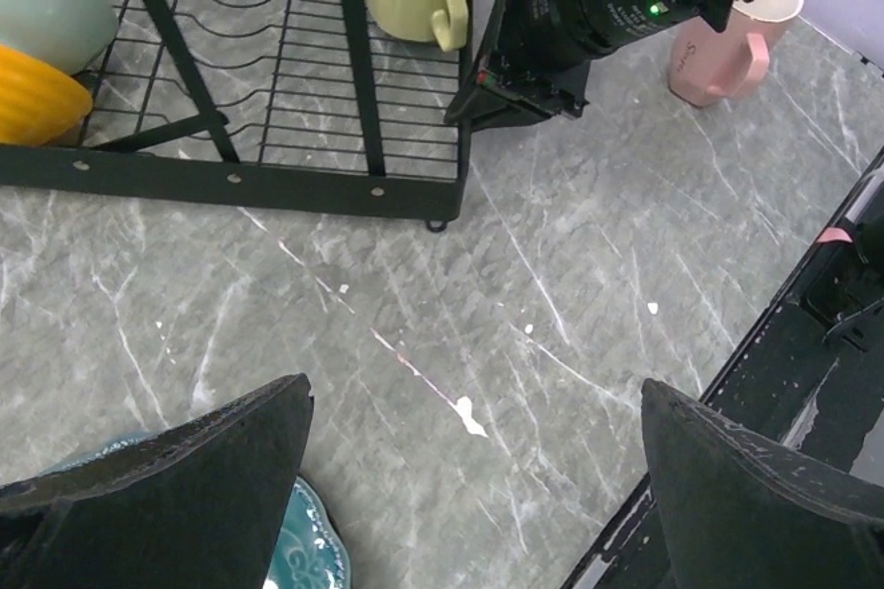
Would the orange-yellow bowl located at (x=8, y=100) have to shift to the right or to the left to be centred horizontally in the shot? right
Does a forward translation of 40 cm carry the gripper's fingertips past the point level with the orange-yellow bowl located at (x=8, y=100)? yes
